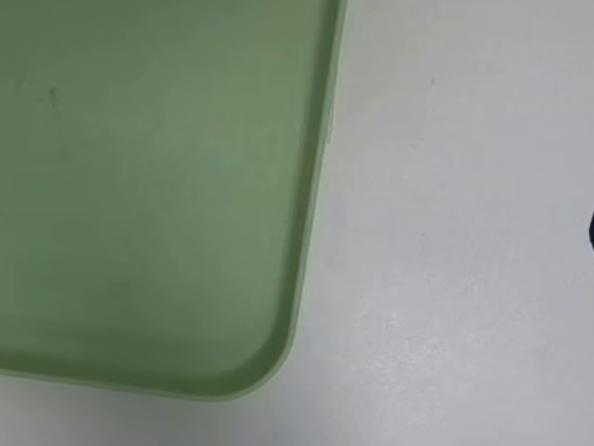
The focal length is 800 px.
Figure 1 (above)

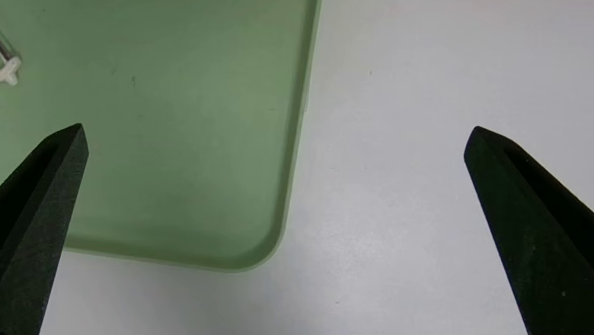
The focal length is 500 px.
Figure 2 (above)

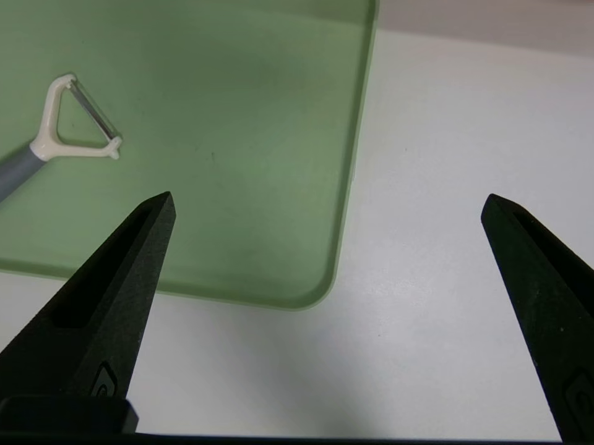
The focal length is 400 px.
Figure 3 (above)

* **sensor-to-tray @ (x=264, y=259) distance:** 33.1 centimetres
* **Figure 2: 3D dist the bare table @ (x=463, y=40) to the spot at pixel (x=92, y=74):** 23.8 centimetres
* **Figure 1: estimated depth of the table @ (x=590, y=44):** 33.3 centimetres
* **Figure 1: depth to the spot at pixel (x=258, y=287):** 33.1 centimetres
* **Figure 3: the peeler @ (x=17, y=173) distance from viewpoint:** 30.1 centimetres
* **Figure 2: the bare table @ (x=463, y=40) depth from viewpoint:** 33.1 centimetres
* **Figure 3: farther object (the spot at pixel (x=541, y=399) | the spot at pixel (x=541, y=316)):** The spot at pixel (x=541, y=399)
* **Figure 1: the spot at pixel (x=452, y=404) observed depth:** 34.8 centimetres
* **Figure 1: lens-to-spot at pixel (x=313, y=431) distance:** 34.4 centimetres
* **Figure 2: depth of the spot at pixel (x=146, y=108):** 30.9 centimetres
